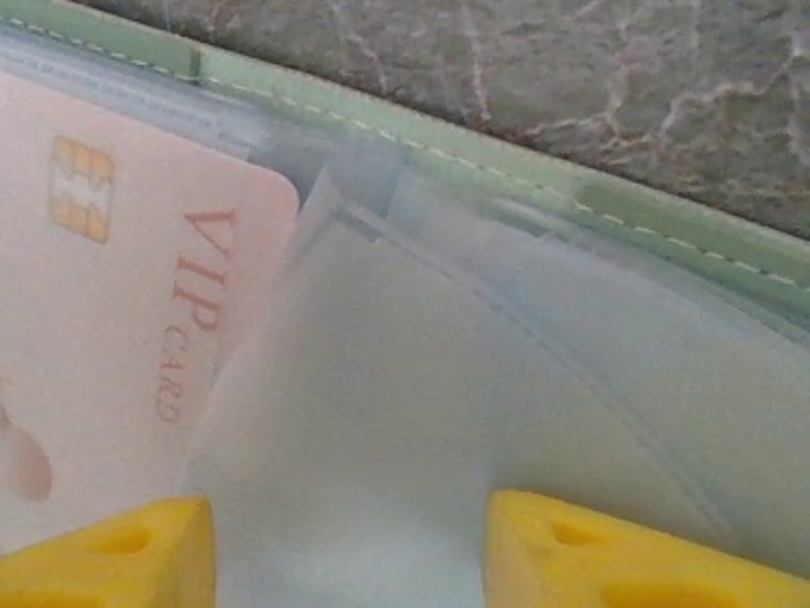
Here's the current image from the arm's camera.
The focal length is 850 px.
(1) In normalised coordinates running from -1 at the right edge to +1 at the left edge, is the wallet at (154, 264)'s horizontal coordinate negative or positive?
Solution: Positive
(2) Bucketing x into two bins where bin 0 is the right half, which does the pale pink credit card at (87, 253) fall in, column 1 or column 0?
Solution: Column 1
